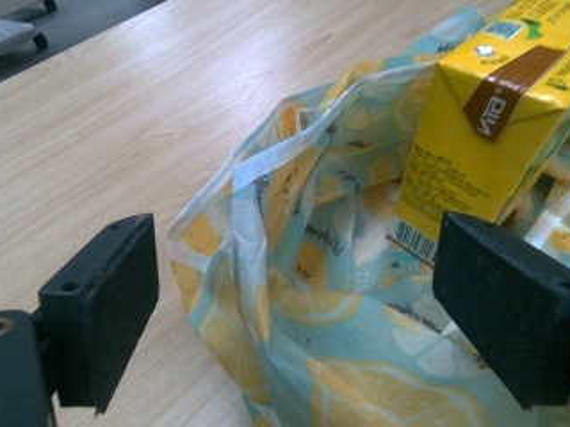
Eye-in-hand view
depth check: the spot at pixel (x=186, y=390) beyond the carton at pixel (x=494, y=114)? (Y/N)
Y

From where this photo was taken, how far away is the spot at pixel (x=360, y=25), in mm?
350

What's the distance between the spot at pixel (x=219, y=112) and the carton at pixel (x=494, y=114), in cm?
20.5

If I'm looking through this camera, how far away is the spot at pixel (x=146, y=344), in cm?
18.9

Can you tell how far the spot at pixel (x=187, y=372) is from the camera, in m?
0.180

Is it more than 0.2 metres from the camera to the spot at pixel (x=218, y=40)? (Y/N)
Y

